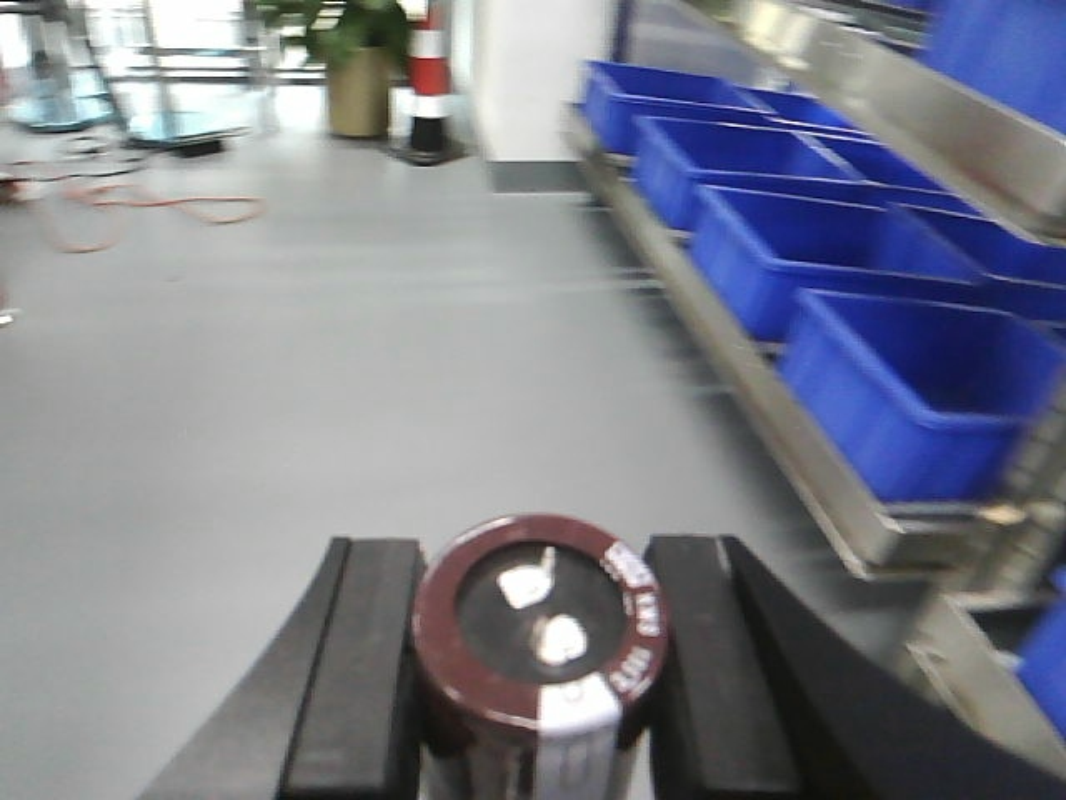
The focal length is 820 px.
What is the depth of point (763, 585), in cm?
11.3
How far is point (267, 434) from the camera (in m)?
1.696
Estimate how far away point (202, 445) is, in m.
1.659
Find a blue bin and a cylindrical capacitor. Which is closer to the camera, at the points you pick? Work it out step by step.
Blue bin: at (953, 387), depth: about 151.6 cm
Cylindrical capacitor: at (538, 625), depth: about 10.6 cm
Comparison: 10.6 < 151.6
Closer: cylindrical capacitor
